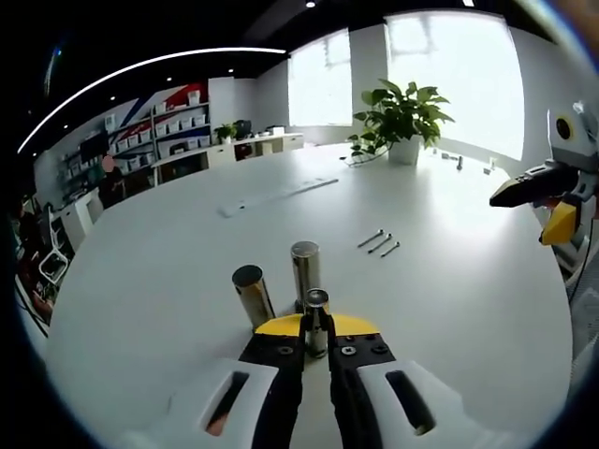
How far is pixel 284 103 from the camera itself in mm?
3949

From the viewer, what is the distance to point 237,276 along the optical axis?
114 mm

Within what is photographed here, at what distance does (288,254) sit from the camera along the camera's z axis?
9.40 inches

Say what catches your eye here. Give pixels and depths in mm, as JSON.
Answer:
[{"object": "small metal pin", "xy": [315, 307], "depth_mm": 101}]

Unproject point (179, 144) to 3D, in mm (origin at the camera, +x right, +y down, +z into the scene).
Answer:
(-3289, -2070, 3807)

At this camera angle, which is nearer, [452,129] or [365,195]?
[365,195]

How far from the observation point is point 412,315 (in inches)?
5.90

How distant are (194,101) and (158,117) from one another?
100.3 centimetres

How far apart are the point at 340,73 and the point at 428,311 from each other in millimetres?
3679

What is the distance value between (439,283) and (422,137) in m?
0.668

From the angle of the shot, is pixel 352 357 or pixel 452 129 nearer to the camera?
pixel 352 357

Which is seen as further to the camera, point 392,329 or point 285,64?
point 285,64

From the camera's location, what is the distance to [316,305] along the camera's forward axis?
0.101 metres

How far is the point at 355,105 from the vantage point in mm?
2515

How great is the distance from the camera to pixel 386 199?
15.18 inches

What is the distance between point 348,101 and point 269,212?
127.48 inches

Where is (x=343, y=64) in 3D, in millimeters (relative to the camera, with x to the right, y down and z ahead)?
(527, -2759, 2470)

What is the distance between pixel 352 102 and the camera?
2.521 m
